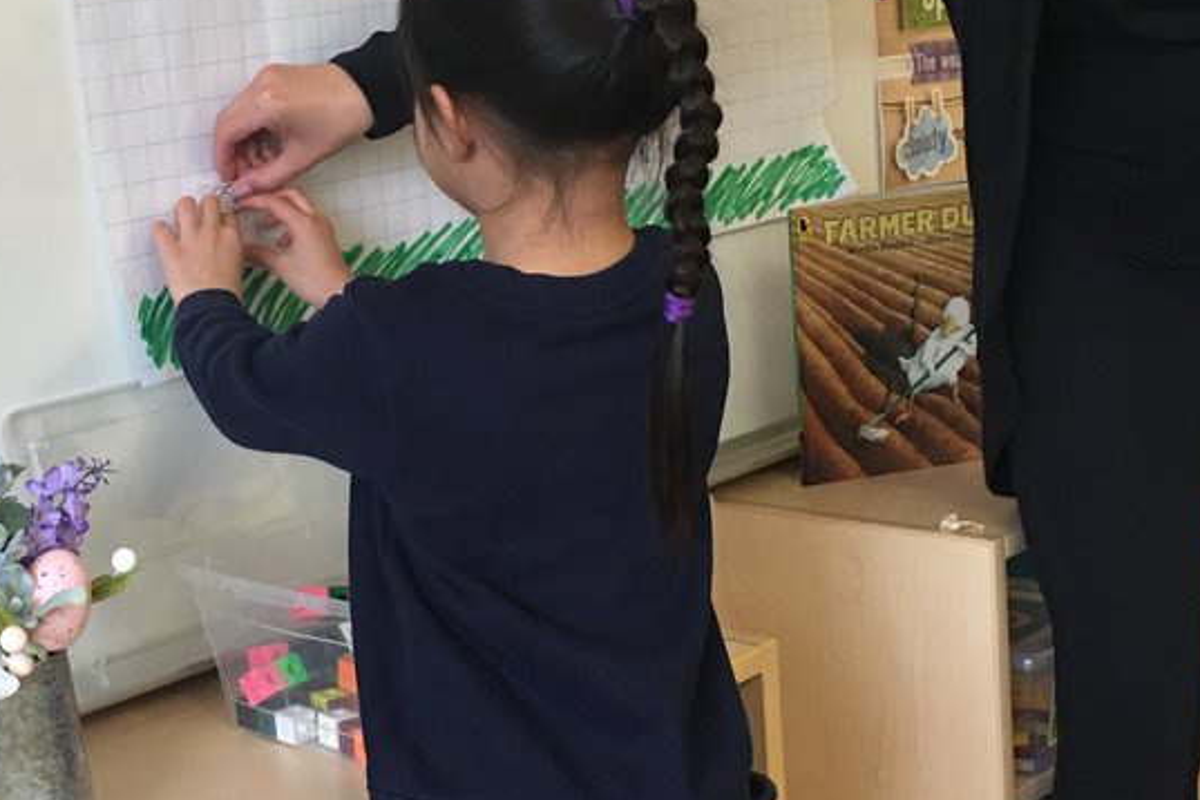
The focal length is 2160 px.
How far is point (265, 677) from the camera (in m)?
1.406
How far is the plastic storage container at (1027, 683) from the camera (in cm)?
187.4
